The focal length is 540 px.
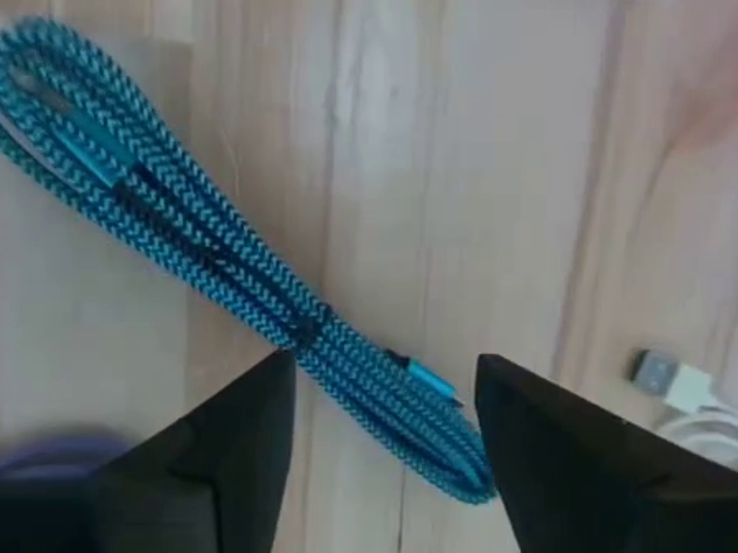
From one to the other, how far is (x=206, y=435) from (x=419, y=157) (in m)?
0.093

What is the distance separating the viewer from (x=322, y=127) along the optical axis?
0.129 meters

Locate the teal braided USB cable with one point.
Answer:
[221,255]

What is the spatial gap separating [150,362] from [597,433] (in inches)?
3.94

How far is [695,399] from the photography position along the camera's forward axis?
18.7 cm

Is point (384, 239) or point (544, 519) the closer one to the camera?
point (544, 519)

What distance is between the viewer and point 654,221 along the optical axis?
0.166 meters

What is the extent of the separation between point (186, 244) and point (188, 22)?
4.9 cm

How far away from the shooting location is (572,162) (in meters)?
0.153

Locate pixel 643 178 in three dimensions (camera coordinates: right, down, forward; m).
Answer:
(0.080, -0.029, 0.161)

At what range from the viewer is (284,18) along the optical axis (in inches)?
4.77

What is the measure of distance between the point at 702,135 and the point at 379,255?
10.6cm

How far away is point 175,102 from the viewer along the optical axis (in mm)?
118

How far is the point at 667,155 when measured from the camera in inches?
6.40

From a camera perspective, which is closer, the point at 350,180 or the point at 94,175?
the point at 94,175

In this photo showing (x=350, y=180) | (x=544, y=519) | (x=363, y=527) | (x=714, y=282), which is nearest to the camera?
(x=544, y=519)

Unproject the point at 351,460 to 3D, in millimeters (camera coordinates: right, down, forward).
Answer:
(-5, 52, 151)

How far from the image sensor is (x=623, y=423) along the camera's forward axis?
3.05 inches
